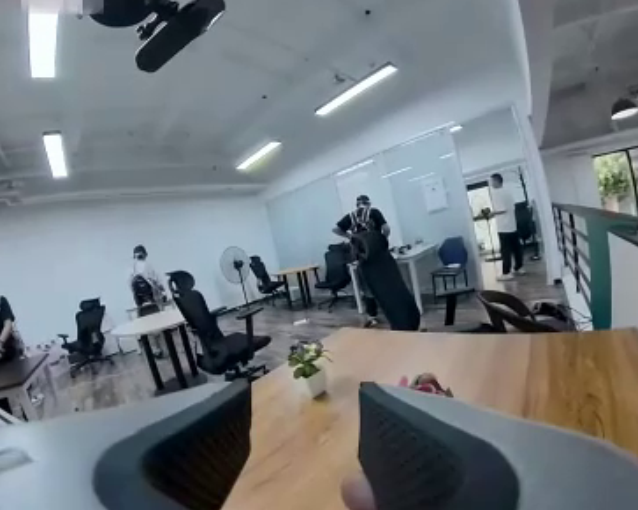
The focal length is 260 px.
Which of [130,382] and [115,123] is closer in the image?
[130,382]

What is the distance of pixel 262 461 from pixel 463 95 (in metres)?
4.181

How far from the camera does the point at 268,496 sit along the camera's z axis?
1.141 ft

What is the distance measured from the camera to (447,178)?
348.1 cm

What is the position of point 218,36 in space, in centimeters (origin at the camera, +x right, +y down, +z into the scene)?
(-111.6, -251.9, 239.9)

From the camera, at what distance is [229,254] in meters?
5.156

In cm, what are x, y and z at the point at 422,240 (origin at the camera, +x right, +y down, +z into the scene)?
(154.1, -22.0, 382.2)

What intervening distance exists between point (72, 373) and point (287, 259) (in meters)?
4.514

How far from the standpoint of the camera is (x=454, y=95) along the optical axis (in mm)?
3118

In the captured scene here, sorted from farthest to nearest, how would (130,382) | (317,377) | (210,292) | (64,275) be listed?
(210,292) → (64,275) → (130,382) → (317,377)

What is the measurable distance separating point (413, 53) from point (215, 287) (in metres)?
5.286

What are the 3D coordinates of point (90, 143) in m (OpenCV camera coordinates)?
(-3.856, -1.906, 3.405)

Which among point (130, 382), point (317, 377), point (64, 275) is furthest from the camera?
point (64, 275)

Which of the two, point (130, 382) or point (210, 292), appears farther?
point (210, 292)

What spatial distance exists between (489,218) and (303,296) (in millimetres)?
4045

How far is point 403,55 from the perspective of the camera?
10.626 ft

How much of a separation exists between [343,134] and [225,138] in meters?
2.326

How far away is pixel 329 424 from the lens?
522 mm

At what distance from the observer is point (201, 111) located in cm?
376.7

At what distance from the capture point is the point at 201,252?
493.6 centimetres

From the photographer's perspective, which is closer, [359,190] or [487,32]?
[487,32]

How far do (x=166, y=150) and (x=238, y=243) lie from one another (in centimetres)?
239.4

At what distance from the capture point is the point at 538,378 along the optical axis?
1.498ft
